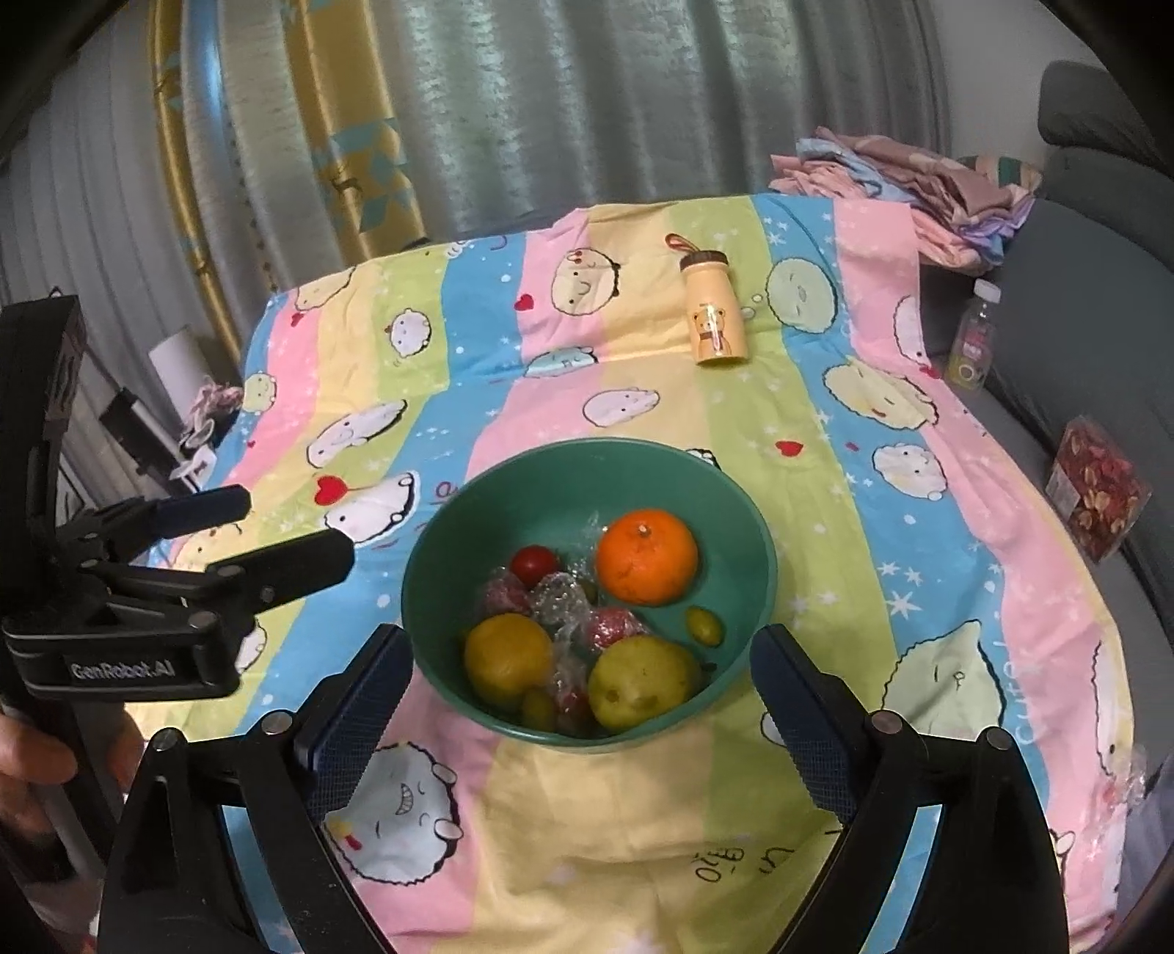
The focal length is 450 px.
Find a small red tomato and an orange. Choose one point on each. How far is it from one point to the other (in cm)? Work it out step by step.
Small red tomato: pixel (532, 564), depth ≈ 31.1 cm
Orange: pixel (646, 558), depth ≈ 27.2 cm
Difference across the image ≈ 7.4 cm
Depth difference = 31.1 - 27.2 = 3.9 cm
Distance = sqrt(difference across the image^2 + depth difference^2) = sqrt(7.4^2 + 3.9^2) = 8.4 cm
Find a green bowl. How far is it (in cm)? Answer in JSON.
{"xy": [544, 498], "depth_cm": 32.6}
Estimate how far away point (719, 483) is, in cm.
27.1
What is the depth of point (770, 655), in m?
0.103
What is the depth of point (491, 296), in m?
0.589
